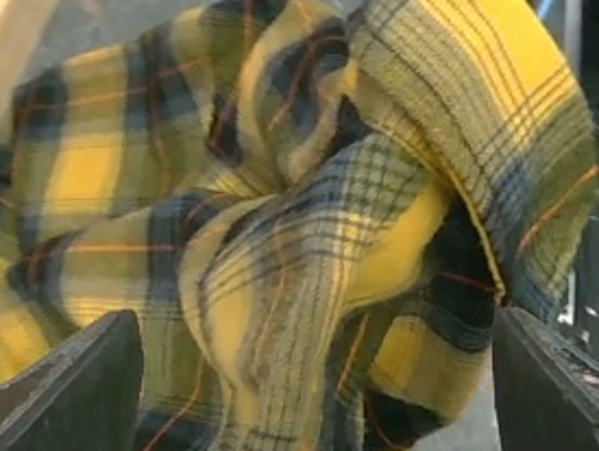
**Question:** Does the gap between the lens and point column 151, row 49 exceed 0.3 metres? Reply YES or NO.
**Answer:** YES

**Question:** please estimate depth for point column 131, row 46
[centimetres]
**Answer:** 52.0 centimetres

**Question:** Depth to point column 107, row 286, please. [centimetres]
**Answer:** 40.5 centimetres

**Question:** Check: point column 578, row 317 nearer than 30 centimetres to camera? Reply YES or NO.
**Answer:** NO

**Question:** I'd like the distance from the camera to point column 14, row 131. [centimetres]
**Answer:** 59.0 centimetres

